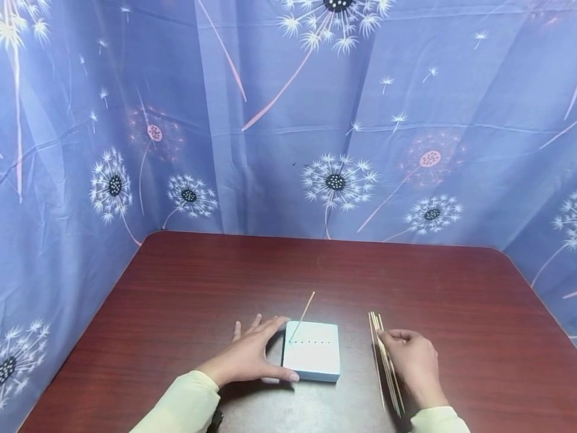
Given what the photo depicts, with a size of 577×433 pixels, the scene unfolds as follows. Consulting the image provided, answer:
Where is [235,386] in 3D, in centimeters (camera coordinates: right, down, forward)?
(-9.6, 34.3, 51.5)

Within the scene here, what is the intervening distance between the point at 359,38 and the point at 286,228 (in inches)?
19.66

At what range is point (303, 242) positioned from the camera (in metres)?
0.824

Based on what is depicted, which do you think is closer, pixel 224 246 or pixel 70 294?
pixel 70 294

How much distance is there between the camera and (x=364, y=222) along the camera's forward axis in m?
0.761

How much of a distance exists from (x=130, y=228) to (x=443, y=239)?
33.11 inches

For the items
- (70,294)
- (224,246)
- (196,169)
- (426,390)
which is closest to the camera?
(426,390)

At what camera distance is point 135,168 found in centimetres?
68.6

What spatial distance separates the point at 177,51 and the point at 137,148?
0.895 ft

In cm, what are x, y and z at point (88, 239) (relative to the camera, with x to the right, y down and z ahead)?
(-36.3, 4.6, 50.7)

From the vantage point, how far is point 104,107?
54.6 cm

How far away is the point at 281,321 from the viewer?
0.549 metres

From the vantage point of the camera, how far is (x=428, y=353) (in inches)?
18.07

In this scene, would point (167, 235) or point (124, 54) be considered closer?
point (124, 54)

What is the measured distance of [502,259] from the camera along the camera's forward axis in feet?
2.619

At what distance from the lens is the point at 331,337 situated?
0.540m

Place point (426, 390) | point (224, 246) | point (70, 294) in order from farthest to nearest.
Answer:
point (224, 246) → point (70, 294) → point (426, 390)

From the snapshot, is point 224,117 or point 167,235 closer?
point 224,117

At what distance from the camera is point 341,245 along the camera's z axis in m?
0.831

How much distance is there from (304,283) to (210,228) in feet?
1.056

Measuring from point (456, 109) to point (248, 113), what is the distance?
0.401 m

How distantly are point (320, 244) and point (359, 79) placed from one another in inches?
18.83

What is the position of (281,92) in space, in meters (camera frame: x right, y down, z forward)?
(-0.014, -0.259, 0.538)
